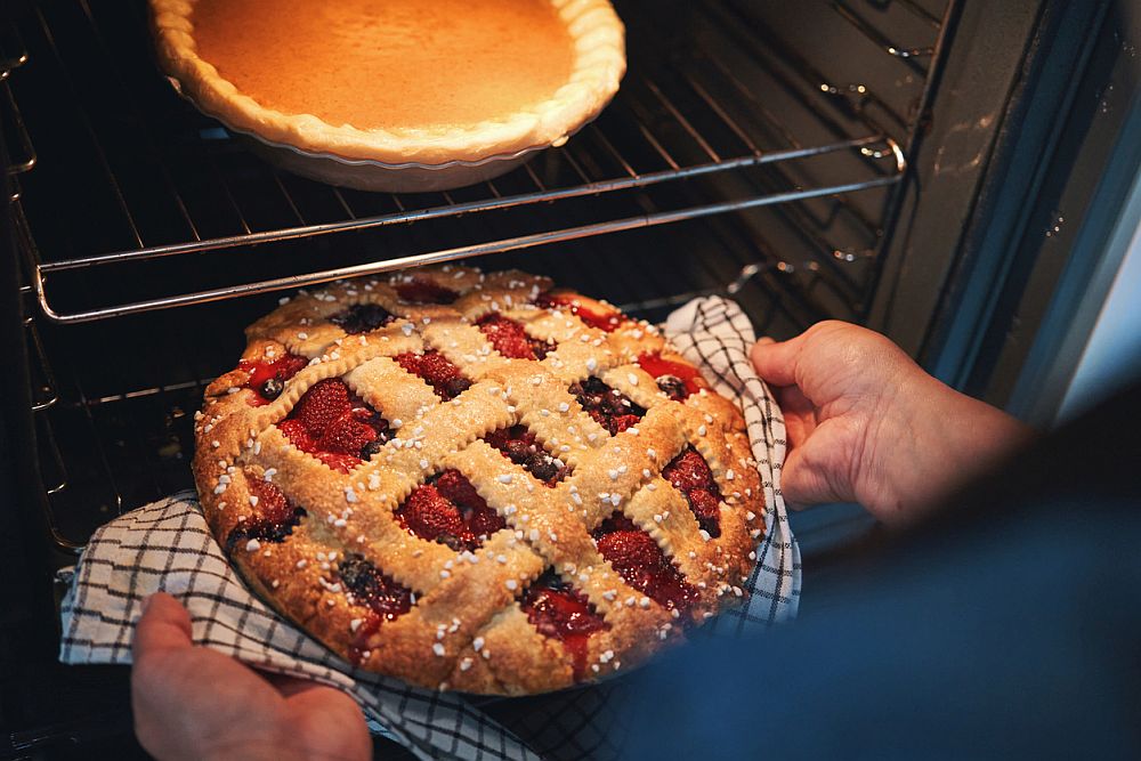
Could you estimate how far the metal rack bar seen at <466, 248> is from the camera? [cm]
85 centimeters
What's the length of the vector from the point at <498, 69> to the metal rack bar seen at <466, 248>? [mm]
117 millimeters
